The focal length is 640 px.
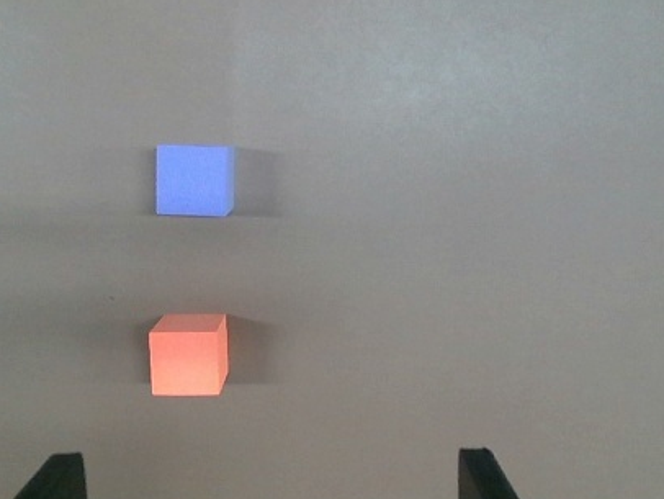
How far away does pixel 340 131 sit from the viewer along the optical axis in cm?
59.5

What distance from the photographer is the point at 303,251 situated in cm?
61.6

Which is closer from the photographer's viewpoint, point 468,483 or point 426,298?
point 468,483

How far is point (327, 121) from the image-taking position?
0.593m

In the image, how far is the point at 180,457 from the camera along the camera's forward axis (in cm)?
65.5

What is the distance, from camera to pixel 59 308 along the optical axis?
2.042 ft

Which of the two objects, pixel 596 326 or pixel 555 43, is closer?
pixel 555 43

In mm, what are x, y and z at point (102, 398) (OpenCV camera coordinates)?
(-234, 152, 641)

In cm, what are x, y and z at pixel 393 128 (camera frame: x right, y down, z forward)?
(5.7, -11.4, 59.5)

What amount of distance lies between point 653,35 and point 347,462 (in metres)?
0.508

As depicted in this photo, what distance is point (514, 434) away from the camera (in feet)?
2.150

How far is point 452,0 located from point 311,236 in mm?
254

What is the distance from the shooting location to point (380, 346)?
0.635m

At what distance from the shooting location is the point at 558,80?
1.933ft

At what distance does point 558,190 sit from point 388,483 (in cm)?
34.3

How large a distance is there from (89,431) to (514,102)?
534 millimetres

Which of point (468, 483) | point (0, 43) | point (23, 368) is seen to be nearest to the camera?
point (468, 483)

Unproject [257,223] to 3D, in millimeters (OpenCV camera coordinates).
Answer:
(-72, -25, 610)

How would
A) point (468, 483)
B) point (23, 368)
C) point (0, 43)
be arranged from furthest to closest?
point (23, 368) > point (0, 43) > point (468, 483)

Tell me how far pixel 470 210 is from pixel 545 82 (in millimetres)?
137

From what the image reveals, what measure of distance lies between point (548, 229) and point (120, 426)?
472 mm

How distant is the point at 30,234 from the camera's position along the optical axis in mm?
608

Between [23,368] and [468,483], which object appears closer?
[468,483]
